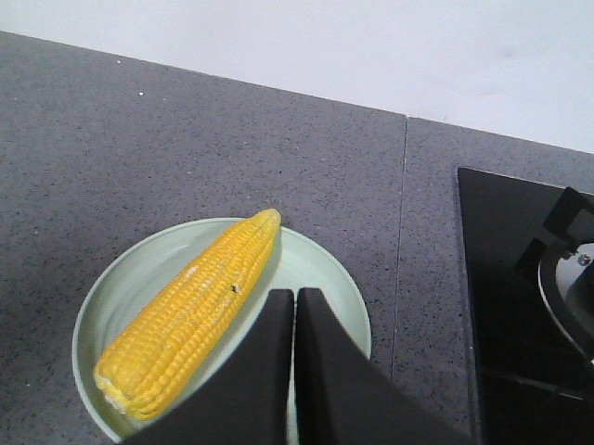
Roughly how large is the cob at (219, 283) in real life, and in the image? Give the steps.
Physical size: about 17.5 cm
Opposite edges: (112, 404), (279, 218)
Apparent size = sqrt((279 - 112)^2 + (404 - 218)^2) = 250 px
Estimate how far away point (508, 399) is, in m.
0.322
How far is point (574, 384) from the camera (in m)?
0.336
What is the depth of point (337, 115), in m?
0.584
